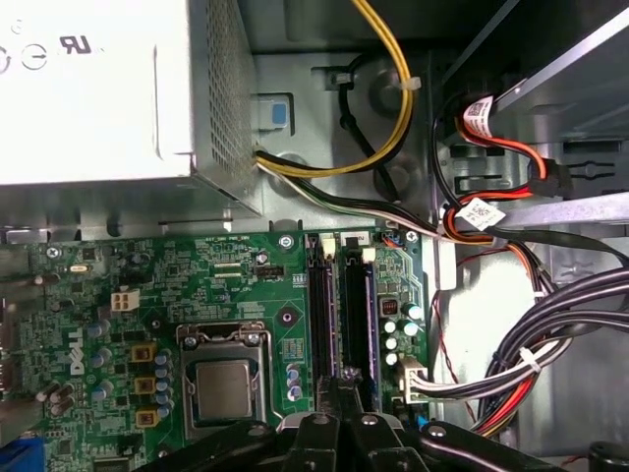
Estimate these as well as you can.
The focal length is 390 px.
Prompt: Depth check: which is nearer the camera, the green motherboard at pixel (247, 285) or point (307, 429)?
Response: Point (307, 429)

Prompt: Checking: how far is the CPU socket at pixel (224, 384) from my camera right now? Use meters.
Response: 0.218 meters

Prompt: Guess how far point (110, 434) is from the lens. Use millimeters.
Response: 221 millimeters

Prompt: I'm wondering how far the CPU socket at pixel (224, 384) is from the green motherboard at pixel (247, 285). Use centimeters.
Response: 5.7 centimeters

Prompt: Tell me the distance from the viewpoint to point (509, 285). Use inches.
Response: 9.7 inches

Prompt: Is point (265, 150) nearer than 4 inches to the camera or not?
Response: No

